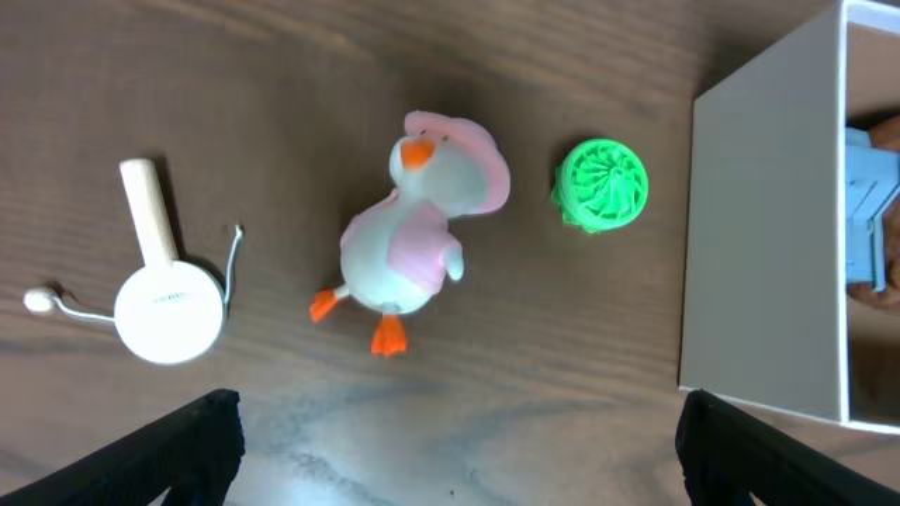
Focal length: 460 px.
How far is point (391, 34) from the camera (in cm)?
27.6
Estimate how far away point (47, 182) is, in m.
0.235
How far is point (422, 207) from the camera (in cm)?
22.1
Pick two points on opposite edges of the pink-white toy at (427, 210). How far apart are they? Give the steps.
Real size ≈ 10.5 cm
Edge pixels: (375, 309), (474, 124)
Size in pixels = √((474 - 375)² + (309 - 124)²) = 210 px
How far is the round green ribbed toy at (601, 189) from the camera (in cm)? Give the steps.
Real size ≈ 5.2 cm
Edge pixels: (577, 146), (622, 225)
Size in pixels = √((622 - 577)² + (225 - 146)²) = 91 px
Distance = focal length × real size / size in pixels = 460 × 5.2 / 91 = 26.3 cm
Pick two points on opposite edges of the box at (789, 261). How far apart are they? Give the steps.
Real size ≈ 18.2 cm
Edge pixels: (789, 34), (789, 412)
Size in pixels = 412 - 34 = 378 px
